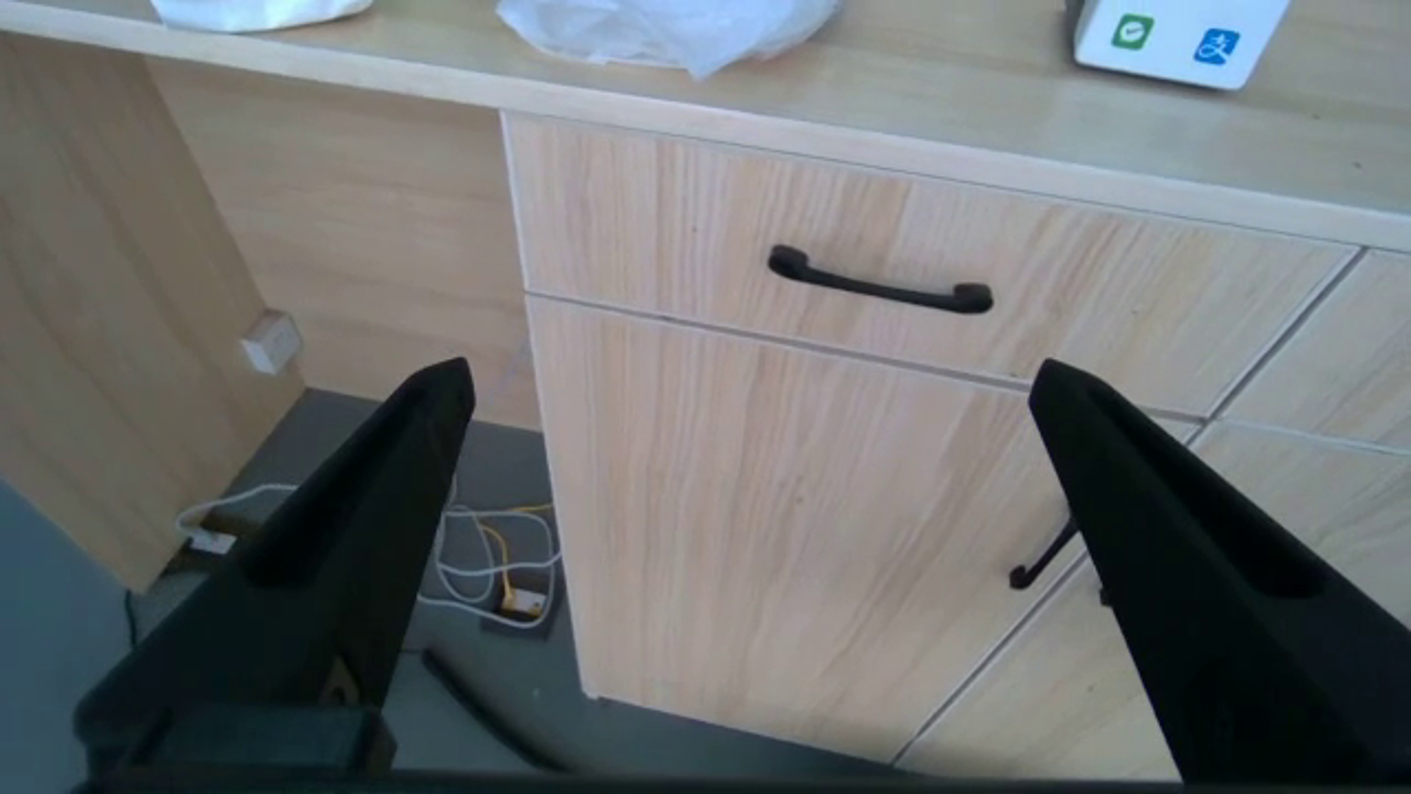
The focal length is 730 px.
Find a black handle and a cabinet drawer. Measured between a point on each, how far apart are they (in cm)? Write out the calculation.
Black handle: at (966, 301), depth ~ 38.7 cm
Cabinet drawer: at (1154, 298), depth ~ 37.9 cm
Gap across the image ~ 9.5 cm
Depth gap = 38.7 - 37.9 = 0.8 cm
Total distance = sqrt(gap across the image**2 + depth gap**2) = sqrt(9.5**2 + 0.8**2) = 9.5 cm
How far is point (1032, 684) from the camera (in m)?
0.714
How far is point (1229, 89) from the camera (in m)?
0.397
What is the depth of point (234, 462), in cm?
121.9
